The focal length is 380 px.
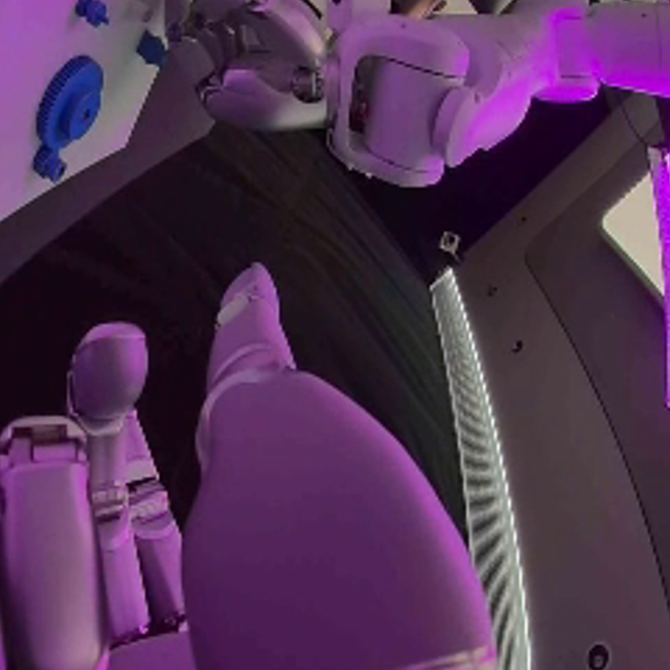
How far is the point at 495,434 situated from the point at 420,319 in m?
0.86

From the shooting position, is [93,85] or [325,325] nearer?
[93,85]

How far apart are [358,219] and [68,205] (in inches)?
91.21

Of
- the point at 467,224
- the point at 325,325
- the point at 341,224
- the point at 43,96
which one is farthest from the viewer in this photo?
the point at 467,224

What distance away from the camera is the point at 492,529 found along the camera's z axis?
5.155 ft

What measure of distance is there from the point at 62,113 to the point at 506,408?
2112mm

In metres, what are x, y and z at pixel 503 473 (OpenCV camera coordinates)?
(0.835, 0.488, 1.727)

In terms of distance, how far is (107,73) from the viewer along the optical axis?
0.24 meters

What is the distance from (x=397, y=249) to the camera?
2.93 m

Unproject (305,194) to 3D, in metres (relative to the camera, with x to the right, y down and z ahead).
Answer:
(-0.137, -0.613, 2.031)

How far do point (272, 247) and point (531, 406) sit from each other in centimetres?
141.4

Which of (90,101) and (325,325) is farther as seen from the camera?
(325,325)

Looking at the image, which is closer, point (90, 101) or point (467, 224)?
point (90, 101)

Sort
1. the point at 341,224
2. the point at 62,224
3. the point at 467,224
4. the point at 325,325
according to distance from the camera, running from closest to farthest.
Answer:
1. the point at 62,224
2. the point at 325,325
3. the point at 341,224
4. the point at 467,224

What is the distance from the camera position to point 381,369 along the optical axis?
1735 mm

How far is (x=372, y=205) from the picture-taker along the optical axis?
2.78 metres

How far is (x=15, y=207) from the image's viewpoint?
21.5cm

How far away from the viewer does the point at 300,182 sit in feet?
6.77

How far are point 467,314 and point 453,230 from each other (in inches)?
23.05

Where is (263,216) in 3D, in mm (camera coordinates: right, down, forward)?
(-278, -396, 1528)

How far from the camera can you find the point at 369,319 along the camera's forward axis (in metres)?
1.90

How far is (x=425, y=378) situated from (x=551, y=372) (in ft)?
2.25

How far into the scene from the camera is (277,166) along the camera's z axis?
75.98 inches
